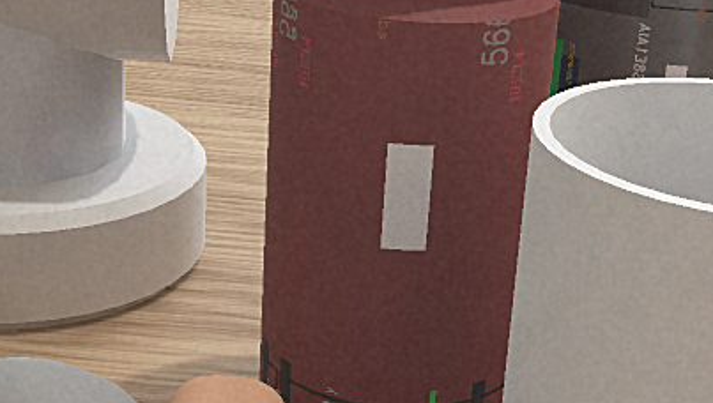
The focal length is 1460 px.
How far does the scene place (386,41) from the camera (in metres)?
0.307

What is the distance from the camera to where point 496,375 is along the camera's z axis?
1.144ft

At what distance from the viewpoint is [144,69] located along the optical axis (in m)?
0.643

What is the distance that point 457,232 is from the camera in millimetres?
325

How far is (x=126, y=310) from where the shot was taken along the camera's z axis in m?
0.424

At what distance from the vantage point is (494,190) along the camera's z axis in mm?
325

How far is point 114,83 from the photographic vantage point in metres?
0.430

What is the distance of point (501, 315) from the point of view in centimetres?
34.2
